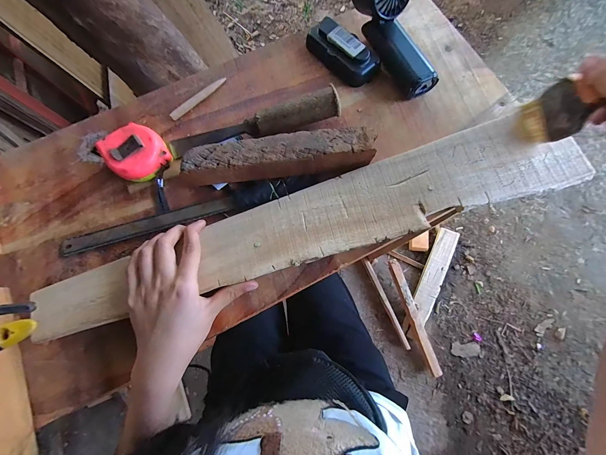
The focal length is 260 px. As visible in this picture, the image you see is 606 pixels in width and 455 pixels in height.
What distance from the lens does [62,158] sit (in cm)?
33.7

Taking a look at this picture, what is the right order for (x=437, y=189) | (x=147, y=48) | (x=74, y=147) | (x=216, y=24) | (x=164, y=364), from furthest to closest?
(x=216, y=24) → (x=147, y=48) → (x=74, y=147) → (x=437, y=189) → (x=164, y=364)

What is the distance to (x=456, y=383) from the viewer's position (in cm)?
104.8

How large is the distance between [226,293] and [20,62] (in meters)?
1.446

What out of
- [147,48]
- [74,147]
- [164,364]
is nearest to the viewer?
[164,364]

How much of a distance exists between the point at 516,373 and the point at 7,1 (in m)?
2.124

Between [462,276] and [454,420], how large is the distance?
560mm

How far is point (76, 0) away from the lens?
740mm

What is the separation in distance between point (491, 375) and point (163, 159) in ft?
4.447

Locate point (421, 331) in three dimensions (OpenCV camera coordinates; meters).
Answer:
(0.469, 0.413, 1.046)

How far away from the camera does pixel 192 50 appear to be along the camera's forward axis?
96.8cm

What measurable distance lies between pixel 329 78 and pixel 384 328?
101.4 cm

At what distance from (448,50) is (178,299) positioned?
469 mm

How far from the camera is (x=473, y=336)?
1.084 metres

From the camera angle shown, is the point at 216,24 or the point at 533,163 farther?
the point at 216,24

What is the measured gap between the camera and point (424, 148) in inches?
12.24

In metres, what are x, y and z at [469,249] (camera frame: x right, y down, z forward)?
(0.742, 0.097, 1.171)

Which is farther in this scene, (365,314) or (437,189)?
(365,314)

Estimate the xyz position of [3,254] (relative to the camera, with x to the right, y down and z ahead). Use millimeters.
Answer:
(-347, 31, 308)

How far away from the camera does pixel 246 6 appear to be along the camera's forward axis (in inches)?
66.61

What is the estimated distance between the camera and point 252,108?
1.168ft

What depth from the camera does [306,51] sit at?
38.0 centimetres

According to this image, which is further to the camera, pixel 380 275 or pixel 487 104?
pixel 380 275
